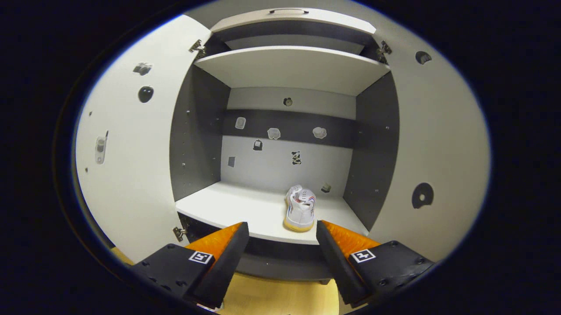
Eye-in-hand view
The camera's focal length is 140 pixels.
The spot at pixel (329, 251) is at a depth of 0.086 m.
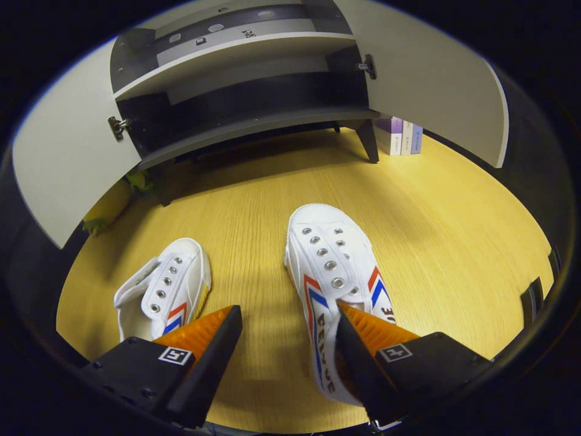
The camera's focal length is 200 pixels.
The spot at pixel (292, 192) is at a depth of 0.327 m.
